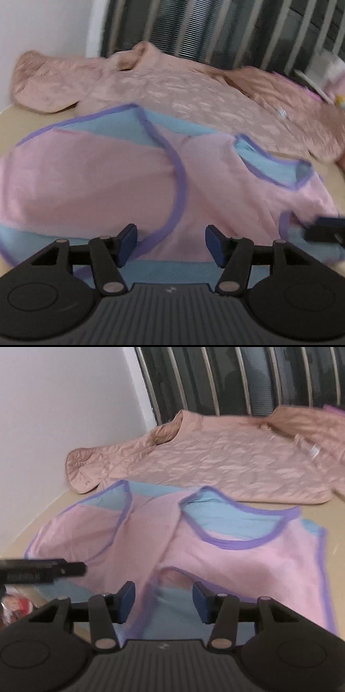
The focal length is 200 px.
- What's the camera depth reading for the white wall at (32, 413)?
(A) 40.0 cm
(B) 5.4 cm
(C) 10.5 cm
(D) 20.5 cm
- (A) 40.0 cm
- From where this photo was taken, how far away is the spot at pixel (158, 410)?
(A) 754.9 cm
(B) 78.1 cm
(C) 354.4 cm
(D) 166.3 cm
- (B) 78.1 cm
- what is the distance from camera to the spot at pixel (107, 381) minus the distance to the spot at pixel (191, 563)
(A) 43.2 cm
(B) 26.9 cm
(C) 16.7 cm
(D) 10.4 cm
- (A) 43.2 cm
